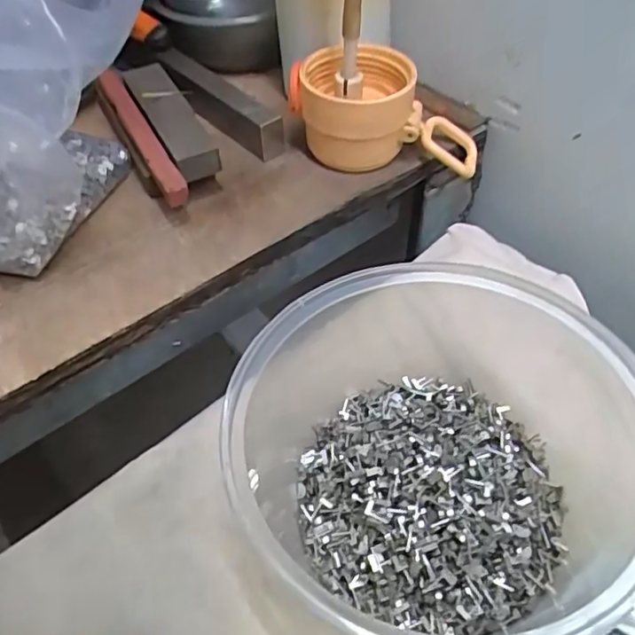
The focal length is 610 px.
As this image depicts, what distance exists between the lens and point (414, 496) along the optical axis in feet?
0.76

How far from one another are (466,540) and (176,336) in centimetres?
19.1

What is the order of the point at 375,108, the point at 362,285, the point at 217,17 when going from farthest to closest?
the point at 217,17 → the point at 375,108 → the point at 362,285

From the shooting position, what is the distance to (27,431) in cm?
30.9

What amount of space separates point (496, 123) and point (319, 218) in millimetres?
138

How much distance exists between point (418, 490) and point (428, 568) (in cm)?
2.8

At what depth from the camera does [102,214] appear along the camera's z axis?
335 mm

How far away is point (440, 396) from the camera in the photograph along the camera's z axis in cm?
26.2

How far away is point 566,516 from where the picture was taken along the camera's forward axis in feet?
0.76

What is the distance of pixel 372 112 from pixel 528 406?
0.17 metres

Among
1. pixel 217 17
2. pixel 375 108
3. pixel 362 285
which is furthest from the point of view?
pixel 217 17

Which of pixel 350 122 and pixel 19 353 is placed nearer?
pixel 19 353

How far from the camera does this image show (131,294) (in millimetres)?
296

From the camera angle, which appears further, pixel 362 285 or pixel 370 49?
pixel 370 49

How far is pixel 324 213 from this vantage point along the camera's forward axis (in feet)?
1.09

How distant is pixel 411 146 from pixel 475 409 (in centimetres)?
17.0

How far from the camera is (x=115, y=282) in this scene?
0.993 feet

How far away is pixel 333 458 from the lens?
25.3cm

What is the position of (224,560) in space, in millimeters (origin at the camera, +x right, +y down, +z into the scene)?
(-36, 95, 237)

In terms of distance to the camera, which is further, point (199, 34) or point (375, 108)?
point (199, 34)

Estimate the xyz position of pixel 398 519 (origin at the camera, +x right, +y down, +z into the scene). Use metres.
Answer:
(0.031, 0.077, 0.231)

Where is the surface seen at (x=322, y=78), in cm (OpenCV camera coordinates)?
(0.3, -14.0, 35.4)
